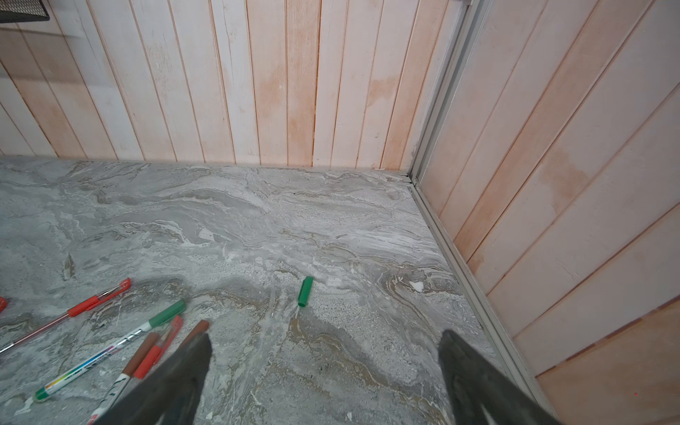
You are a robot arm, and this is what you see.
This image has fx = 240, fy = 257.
Question: Find: distance between gripper tips and the loose green cap. Report lengths in m.
Answer: 0.26 m

